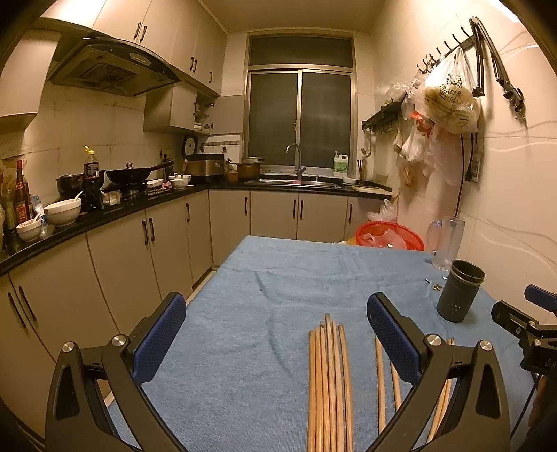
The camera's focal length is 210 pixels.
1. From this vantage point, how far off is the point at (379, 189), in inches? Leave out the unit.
61.2
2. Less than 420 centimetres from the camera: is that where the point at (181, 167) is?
yes
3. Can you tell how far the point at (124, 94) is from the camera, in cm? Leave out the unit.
101.4
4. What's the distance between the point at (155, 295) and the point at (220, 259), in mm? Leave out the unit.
812
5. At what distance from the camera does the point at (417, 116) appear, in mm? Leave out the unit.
719
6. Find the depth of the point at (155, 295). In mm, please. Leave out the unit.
1039
